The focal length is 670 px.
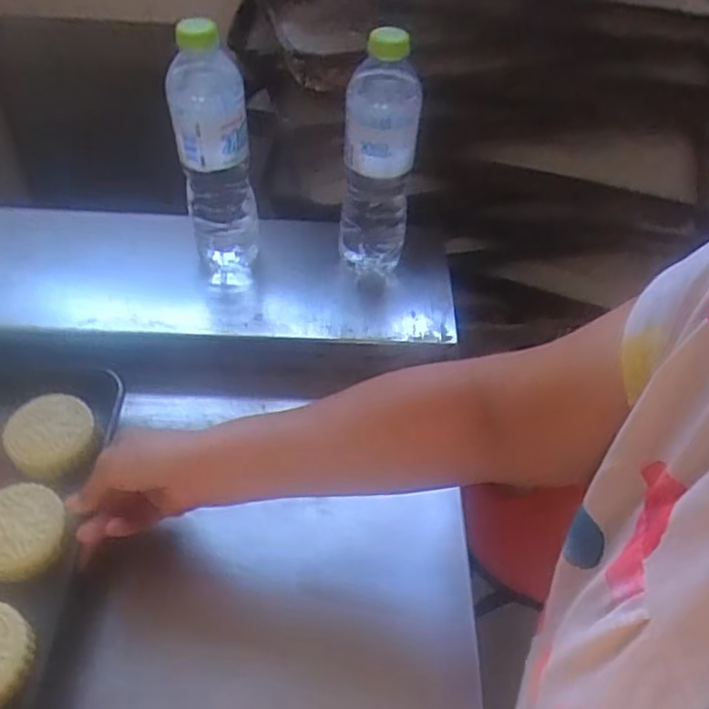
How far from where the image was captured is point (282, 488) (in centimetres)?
46.2

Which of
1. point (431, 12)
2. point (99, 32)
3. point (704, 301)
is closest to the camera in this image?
point (704, 301)

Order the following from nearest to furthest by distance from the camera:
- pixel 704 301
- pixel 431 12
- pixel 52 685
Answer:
pixel 704 301, pixel 52 685, pixel 431 12

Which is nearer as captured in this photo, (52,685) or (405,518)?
(52,685)

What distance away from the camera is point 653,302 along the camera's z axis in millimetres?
293

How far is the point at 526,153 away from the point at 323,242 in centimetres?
31.4

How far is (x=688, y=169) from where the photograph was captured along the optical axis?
850 millimetres

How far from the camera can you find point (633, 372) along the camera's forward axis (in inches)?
11.79

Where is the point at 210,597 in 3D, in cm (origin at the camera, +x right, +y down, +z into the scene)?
(-11.1, 18.8, 51.8)

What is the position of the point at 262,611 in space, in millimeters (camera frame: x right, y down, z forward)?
(-72, 200, 521)

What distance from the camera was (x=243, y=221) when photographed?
26.19 inches

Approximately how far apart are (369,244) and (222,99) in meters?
0.191

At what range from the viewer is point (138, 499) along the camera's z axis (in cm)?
48.5

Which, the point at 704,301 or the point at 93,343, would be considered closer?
the point at 704,301

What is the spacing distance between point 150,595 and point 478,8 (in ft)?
1.992

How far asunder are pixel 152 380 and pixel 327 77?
1.154 feet

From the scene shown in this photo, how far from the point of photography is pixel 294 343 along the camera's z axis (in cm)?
62.9

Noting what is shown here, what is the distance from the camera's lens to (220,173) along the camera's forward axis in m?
0.595

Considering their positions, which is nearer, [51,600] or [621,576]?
[621,576]

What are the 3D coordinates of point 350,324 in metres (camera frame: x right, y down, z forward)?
(-0.004, -0.028, 0.644)

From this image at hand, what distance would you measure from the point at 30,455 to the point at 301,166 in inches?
19.75

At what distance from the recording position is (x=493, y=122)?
2.645 ft

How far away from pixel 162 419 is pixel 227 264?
16.5 cm
